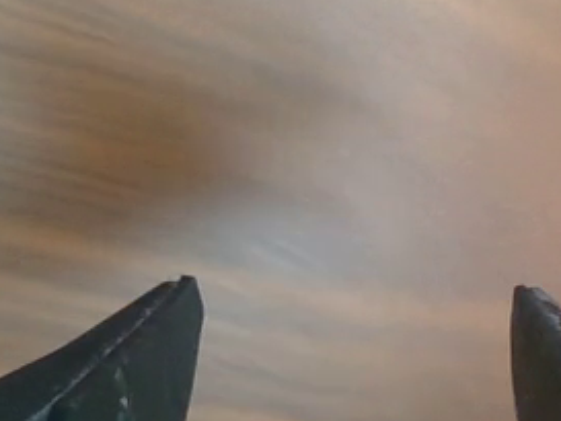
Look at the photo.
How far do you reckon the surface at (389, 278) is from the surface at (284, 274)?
approx. 2.9 cm

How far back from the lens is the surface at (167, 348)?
approx. 13.0 cm

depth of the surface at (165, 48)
approx. 18.3 cm

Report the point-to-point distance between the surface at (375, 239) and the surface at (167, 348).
approx. 9.2 cm

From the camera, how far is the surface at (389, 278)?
approx. 21.5 cm

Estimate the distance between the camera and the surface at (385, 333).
approx. 22.0 cm

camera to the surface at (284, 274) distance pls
approx. 20.8 cm

